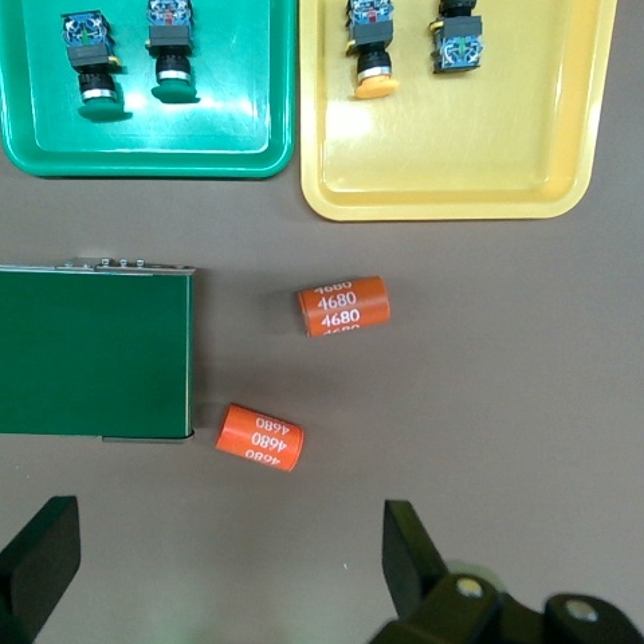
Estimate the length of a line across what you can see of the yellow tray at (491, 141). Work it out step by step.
Physical span ≈ 26.5 cm
Opposite edges: (301, 110), (599, 110)
Span in pixels = 599 − 301 = 298 px
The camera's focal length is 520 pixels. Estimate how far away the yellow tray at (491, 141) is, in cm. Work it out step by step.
Depth = focal length × physical span / span in pixels = 520 × 26.5 / 298 = 46.2 cm
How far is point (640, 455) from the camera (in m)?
0.571
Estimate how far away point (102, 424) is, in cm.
46.5
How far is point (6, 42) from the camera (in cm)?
43.5
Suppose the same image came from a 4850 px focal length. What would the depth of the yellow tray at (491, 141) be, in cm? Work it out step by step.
Depth = focal length × physical span / span in pixels = 4850 × 26.5 / 298 = 431.3 cm
